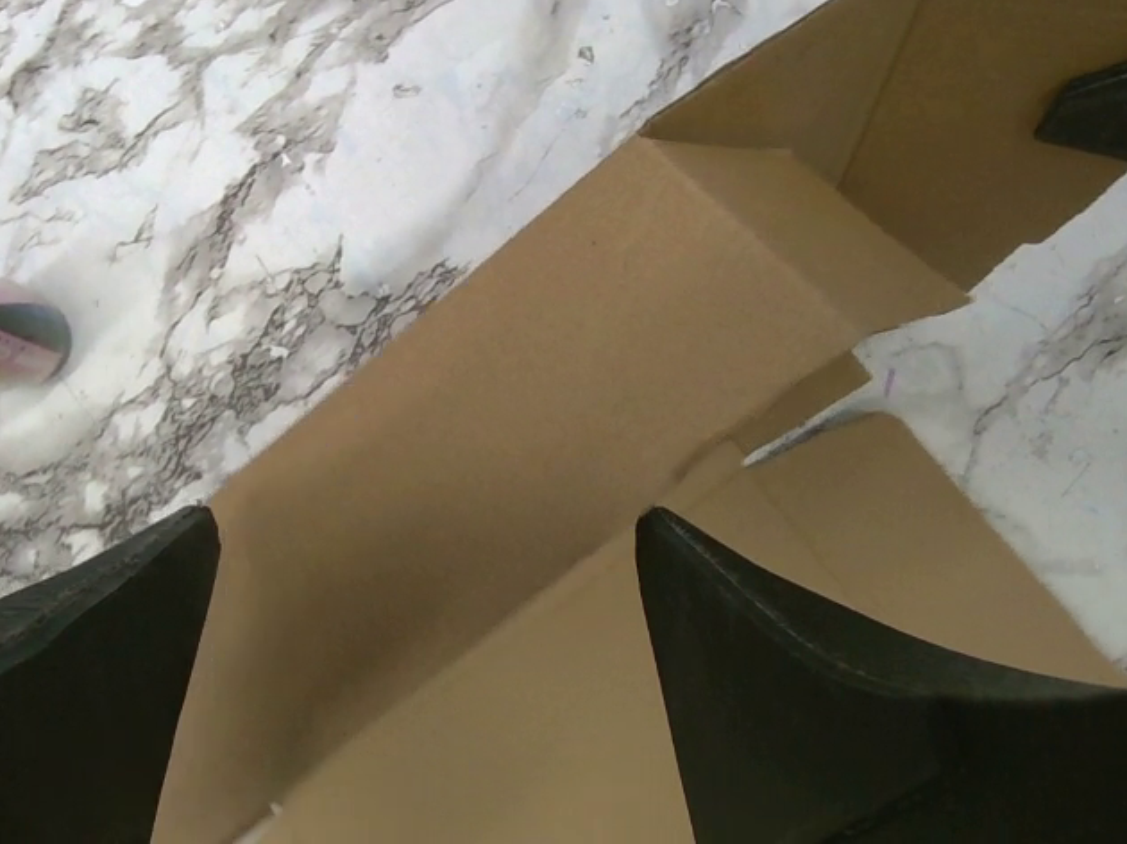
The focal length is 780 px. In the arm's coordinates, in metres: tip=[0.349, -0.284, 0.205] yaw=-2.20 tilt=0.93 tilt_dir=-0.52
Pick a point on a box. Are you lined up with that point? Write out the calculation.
Box: at (530, 431)
Where the gripper would land if it went straight down: (424, 521)
Error right in the image ~ 0.020 m
Error up in the image ~ 0.017 m
Image right, in the arm's axes = (cos(yaw), sin(yaw)) = (cos(-2.20), sin(-2.20)) = (-0.589, -0.808)
Image up, in the arm's axes = (-sin(yaw), cos(yaw)) = (0.808, -0.589)
Move = error right * image right + error up * image up = 0.020 * (-0.589, -0.808) + 0.017 * (0.808, -0.589) = (0.002, -0.026) m
New position = tip + move = (0.349, -0.284) + (0.002, -0.026) = (0.351, -0.310) m
Distance to move = sqrt(0.002**2 + (-0.026)**2) = 0.026 m
Lined up (within 0.02 m)? 0.026 >= 0.02, so no
